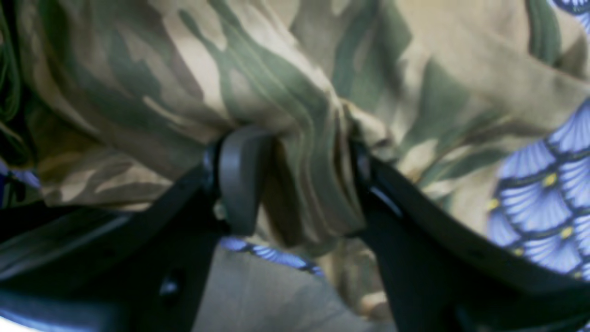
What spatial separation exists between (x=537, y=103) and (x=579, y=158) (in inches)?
2.20

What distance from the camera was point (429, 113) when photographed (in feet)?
0.323

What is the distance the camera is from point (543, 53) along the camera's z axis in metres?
0.083

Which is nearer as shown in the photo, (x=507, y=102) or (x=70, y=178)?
(x=507, y=102)

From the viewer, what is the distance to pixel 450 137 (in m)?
0.102

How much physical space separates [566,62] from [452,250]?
0.266 ft

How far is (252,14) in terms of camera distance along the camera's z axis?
9.2 cm

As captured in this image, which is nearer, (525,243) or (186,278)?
(186,278)

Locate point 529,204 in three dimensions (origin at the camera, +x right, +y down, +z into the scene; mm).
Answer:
(112, 18, 119)

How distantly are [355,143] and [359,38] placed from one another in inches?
1.55

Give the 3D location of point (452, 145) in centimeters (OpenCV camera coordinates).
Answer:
(6.5, -0.9, 10.3)

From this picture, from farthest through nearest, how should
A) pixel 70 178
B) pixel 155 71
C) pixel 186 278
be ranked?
pixel 70 178 → pixel 155 71 → pixel 186 278

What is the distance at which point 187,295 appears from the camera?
0.076m

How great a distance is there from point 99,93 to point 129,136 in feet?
0.076

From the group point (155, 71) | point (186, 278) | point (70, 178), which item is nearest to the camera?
point (186, 278)

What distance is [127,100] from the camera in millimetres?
103

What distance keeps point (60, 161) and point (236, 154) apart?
13.8 cm

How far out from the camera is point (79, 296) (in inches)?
1.70

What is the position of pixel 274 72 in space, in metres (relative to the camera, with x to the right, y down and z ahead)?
(-0.007, -0.033, 0.089)

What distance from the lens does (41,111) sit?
0.449 ft

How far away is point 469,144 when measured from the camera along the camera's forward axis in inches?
3.95

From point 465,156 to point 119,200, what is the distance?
175mm

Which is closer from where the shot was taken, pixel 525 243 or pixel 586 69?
pixel 586 69
